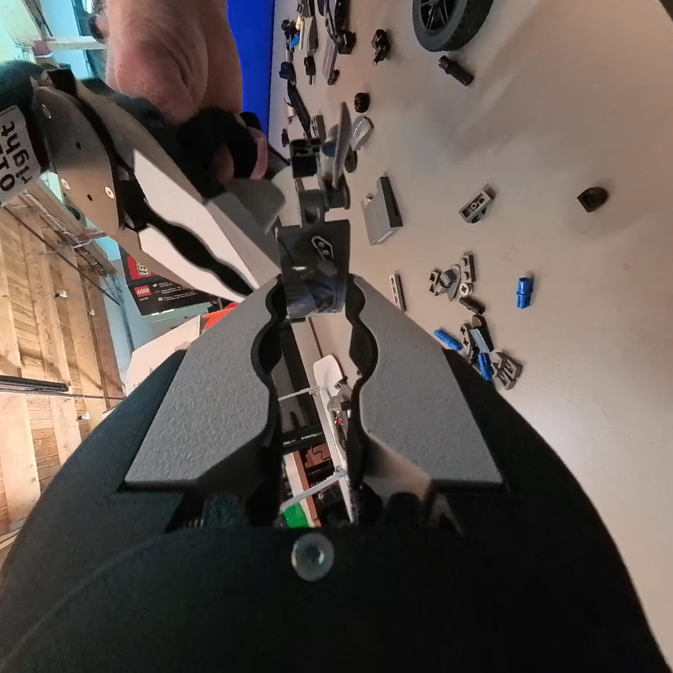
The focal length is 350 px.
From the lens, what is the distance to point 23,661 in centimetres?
4.1

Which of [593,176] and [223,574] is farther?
[593,176]

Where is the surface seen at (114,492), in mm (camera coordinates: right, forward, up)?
(-39, 61, -27)

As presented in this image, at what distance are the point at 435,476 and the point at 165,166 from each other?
0.152m

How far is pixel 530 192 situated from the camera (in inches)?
6.24

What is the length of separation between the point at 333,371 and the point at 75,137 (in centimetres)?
41.3

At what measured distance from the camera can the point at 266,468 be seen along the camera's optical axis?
2.90 inches

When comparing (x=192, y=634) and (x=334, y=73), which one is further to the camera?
(x=334, y=73)

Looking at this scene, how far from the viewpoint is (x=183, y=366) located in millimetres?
86

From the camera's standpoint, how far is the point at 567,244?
0.495 ft

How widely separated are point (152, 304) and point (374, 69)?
0.469 m

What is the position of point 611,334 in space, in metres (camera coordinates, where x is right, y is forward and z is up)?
(0.110, 0.147, 0.002)

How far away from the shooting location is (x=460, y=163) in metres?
0.190

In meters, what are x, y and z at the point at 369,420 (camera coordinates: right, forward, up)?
(0.007, 0.076, -0.017)

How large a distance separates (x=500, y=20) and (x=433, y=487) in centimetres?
19.1

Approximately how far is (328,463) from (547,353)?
2.459 m

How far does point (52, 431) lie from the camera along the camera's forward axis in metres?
4.774

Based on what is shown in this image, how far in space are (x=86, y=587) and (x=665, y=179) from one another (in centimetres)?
17.7

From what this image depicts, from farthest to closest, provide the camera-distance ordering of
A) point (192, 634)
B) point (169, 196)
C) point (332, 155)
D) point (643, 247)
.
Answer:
point (169, 196)
point (643, 247)
point (332, 155)
point (192, 634)

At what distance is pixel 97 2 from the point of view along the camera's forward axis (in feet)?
10.453

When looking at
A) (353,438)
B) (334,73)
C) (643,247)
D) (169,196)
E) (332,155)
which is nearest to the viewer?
(353,438)

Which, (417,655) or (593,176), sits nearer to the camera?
(417,655)

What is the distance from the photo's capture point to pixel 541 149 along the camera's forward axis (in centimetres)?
14.8
